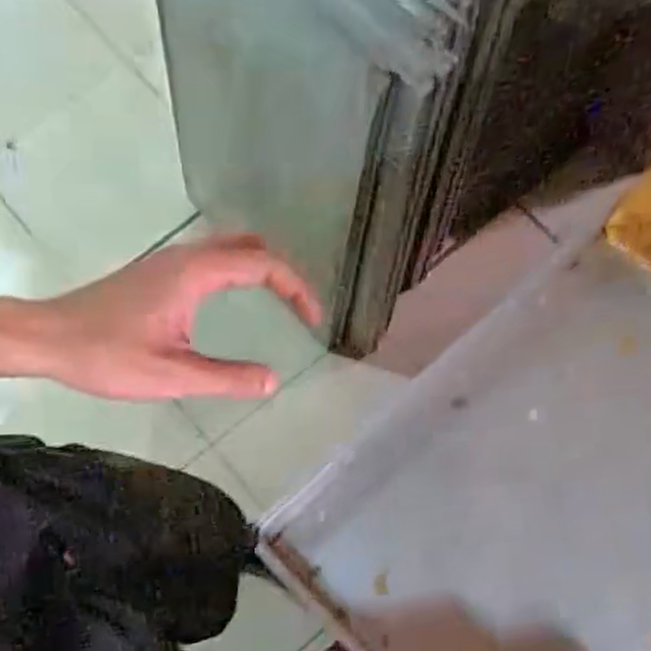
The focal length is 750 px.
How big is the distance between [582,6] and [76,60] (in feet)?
3.853

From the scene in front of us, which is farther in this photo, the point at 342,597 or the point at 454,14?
the point at 454,14

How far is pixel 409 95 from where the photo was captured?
0.898 meters

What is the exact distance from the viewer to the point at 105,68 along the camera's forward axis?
1.916 meters

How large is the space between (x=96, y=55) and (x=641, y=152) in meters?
1.267

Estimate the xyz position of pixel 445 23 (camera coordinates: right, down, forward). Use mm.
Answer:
(138, -336, 907)

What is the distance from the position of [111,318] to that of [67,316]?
0.021m

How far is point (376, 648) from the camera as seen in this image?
1.589 feet

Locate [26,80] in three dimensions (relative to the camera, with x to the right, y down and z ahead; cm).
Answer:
(-71.0, -57.0, 192.7)

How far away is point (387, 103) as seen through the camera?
36.92 inches

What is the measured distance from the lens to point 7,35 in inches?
76.07

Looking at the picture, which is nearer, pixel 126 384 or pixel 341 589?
pixel 126 384

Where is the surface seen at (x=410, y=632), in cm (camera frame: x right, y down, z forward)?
(5.9, 21.2, 49.2)

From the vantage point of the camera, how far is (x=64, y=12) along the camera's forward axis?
193.4 cm

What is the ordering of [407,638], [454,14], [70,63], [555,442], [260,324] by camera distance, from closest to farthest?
[407,638] < [555,442] < [454,14] < [260,324] < [70,63]

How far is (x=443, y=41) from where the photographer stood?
907 mm

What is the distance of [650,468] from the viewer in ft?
1.737

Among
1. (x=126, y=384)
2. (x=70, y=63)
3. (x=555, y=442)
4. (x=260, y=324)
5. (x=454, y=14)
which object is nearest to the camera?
(x=126, y=384)

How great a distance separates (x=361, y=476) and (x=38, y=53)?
5.637ft

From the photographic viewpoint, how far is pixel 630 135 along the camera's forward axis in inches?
61.23

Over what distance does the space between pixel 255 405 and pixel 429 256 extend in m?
0.467

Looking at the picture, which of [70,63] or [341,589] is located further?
[70,63]

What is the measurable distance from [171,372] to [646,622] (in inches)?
14.81
